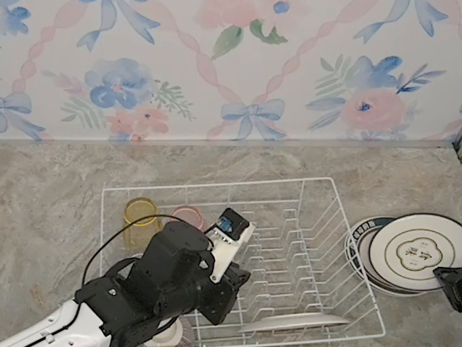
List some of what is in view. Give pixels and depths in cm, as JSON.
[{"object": "white plate in rack", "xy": [289, 319], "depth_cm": 82.1}, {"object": "white wire dish rack", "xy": [311, 282], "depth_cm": 98.0}, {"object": "pink translucent plastic cup", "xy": [187, 213], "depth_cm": 96.8}]
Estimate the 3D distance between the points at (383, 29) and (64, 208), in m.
0.738
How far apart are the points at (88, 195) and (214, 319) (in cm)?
52.3
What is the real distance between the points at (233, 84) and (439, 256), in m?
0.536
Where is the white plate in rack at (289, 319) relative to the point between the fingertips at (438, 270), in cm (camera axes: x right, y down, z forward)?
-28.4, 6.1, -10.7
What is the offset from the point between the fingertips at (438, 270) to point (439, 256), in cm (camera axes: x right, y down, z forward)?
1.0, -2.3, 1.4
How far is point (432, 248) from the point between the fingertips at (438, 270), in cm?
4.7
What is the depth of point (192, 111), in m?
1.202
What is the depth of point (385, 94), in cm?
116.6
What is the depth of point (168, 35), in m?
1.056
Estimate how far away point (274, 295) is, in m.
0.984
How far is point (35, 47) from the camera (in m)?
1.073
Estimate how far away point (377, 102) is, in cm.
119.1
